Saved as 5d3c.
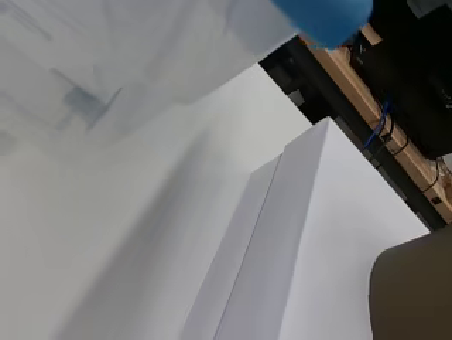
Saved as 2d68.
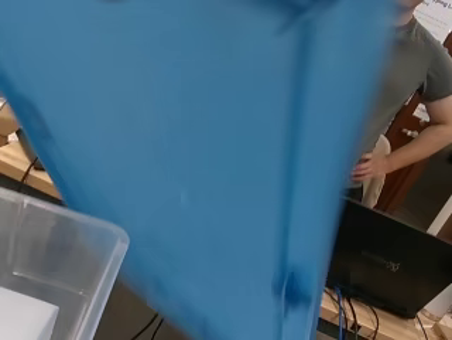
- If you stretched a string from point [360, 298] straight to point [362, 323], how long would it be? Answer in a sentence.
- The distance is about 7.7 centimetres.
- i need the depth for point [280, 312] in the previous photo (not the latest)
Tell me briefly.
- 21.7 centimetres, roughly.
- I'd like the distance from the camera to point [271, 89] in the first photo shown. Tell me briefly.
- Maybe 54.0 centimetres.
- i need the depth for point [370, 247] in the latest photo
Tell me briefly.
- Maybe 96.4 centimetres.
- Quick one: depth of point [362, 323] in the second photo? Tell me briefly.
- 98.7 centimetres from the camera.
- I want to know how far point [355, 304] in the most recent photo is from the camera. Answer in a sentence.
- I'd estimate 103.9 centimetres.
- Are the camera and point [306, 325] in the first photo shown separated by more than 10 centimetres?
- Yes.
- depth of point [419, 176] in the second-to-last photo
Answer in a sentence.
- It's about 108.9 centimetres away.
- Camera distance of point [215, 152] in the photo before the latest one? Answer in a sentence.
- It's about 40.5 centimetres away.
